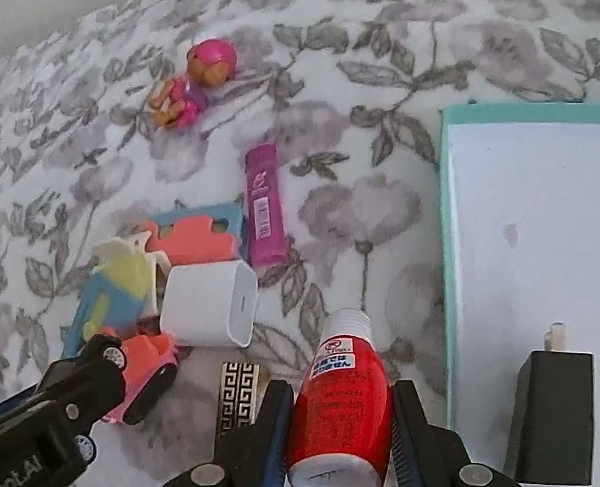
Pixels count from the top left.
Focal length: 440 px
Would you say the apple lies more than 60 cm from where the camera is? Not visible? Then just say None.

None

Locate the teal-rimmed tray with one point. Not visible? Then just say None.

447,232

How far is the surface at 280,303 away from the floral blanket at pixel 385,175? Not visible? Then just say None.

Around 9 cm

I'd like the distance from the camera to the surface at 85,303.

Around 22 cm

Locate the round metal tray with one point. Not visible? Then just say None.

None

How far away from the viewer does the surface at 57,336 sit?

Around 27 cm

Where in the image do you see the magenta tube, and how far from the camera (in cm)? Not visible? Then just say None.

266,205, 25 cm

Point to the white charger, then give the depth in cm. Not visible? Then just say None.

209,305, 21 cm

